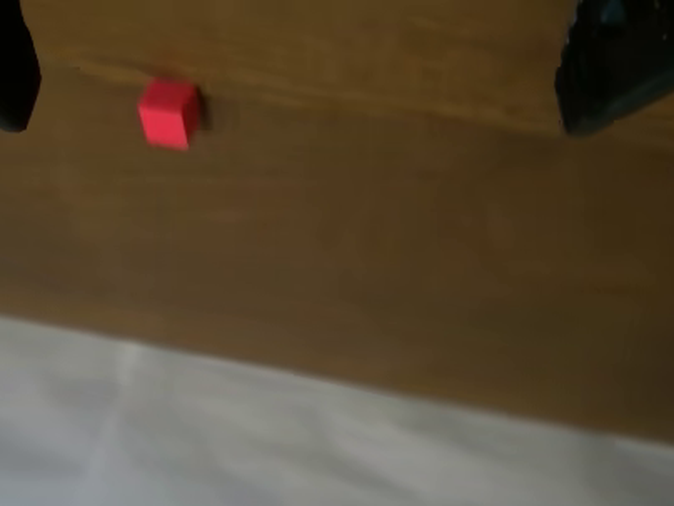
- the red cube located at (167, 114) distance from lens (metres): 0.30
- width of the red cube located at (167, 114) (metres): 0.03
